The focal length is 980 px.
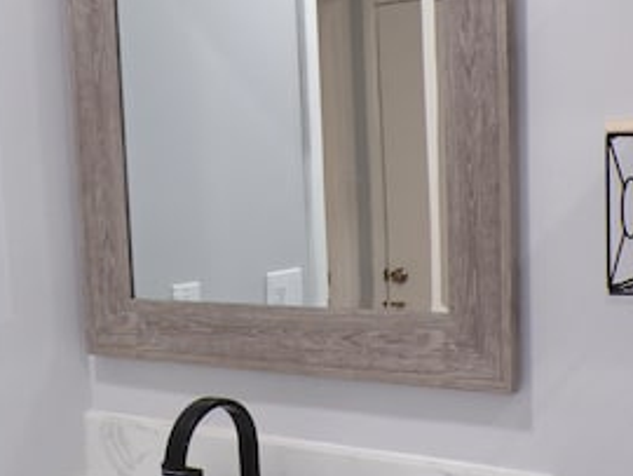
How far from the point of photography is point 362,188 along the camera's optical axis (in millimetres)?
1327

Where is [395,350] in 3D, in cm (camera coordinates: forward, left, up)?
(130, -11, -15)

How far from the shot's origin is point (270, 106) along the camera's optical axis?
1.43 metres

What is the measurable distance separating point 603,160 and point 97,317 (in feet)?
2.85

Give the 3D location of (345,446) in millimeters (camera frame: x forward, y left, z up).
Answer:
(1378, -42, -297)

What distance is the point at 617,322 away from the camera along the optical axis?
1160 mm

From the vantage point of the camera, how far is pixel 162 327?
154cm

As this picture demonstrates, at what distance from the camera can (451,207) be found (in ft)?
4.07

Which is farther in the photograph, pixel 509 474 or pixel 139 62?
pixel 139 62

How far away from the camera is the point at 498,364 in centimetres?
122

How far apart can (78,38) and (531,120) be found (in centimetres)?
77

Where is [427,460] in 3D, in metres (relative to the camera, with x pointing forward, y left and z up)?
(1.30, -0.15, -0.30)

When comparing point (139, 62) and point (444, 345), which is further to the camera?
point (139, 62)

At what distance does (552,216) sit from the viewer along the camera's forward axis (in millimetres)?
1201

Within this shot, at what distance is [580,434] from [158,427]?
0.69 metres

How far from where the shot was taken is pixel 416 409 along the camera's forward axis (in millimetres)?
1316

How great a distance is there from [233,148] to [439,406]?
495 mm

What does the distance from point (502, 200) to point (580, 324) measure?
179mm

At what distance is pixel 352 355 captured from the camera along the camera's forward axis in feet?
4.39

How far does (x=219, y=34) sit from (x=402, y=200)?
1.33 feet

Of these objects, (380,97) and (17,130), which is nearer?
(380,97)
